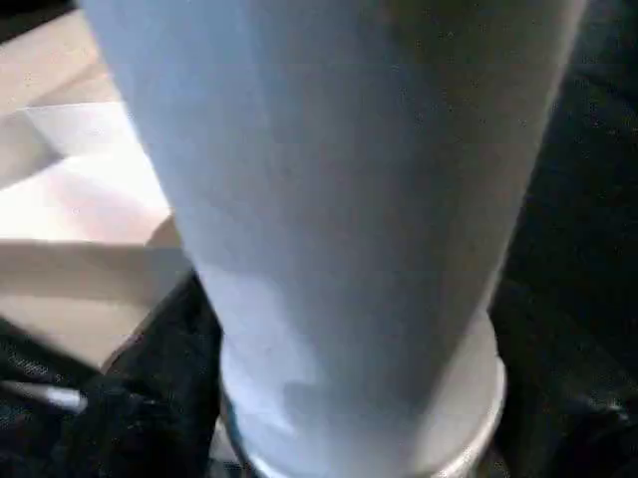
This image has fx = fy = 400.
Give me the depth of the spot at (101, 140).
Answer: The camera is 24.8 centimetres from the spot at (101, 140).
